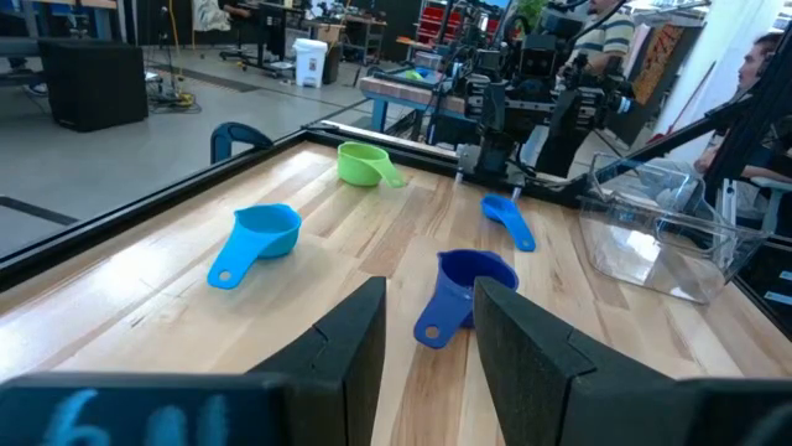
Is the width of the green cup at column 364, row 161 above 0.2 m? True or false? false
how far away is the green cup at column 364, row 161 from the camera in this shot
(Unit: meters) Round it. 0.61
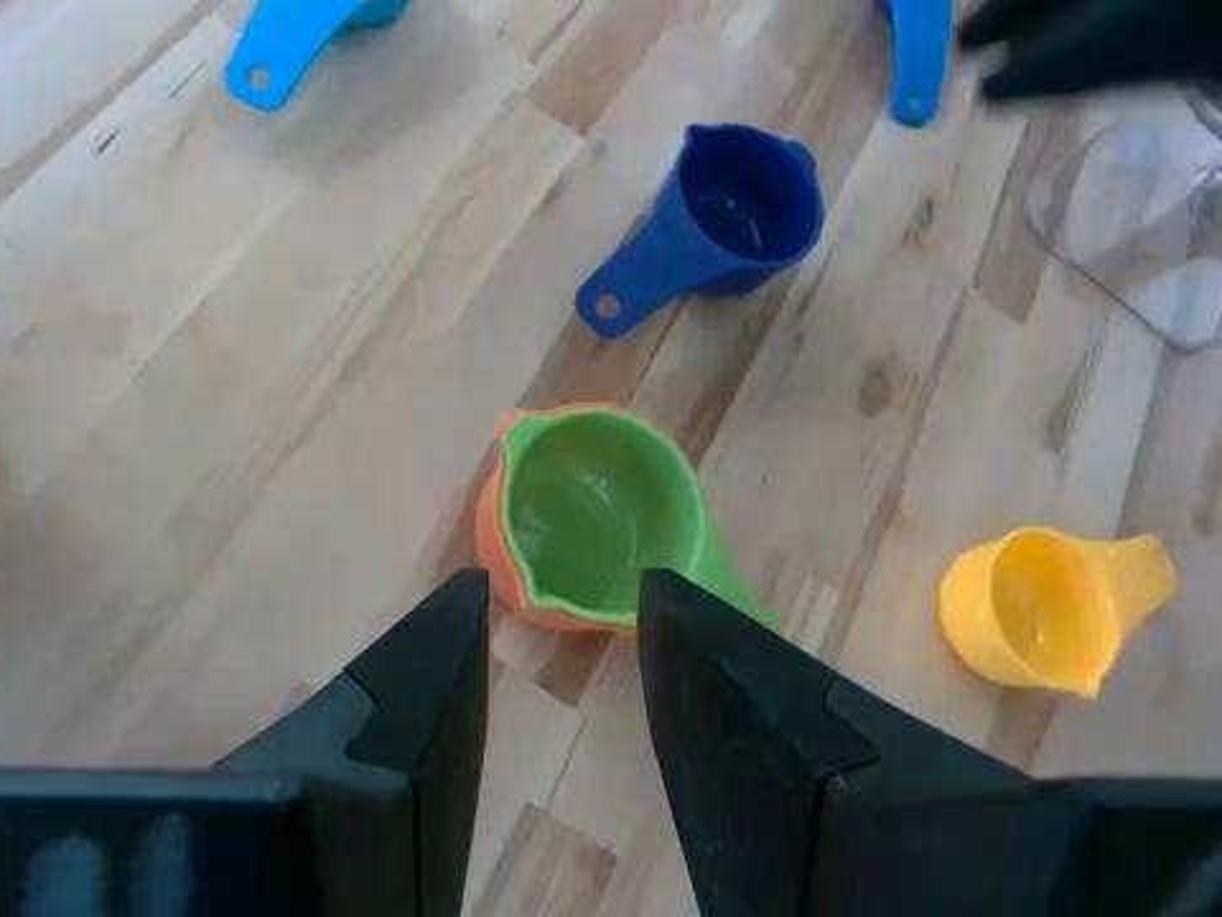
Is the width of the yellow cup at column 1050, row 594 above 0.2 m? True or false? false
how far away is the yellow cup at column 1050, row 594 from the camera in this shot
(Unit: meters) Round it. 0.39
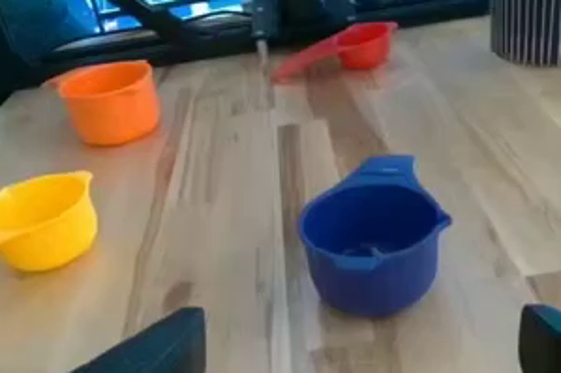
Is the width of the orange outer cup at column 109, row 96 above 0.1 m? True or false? false
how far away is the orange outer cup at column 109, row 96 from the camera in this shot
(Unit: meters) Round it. 0.53
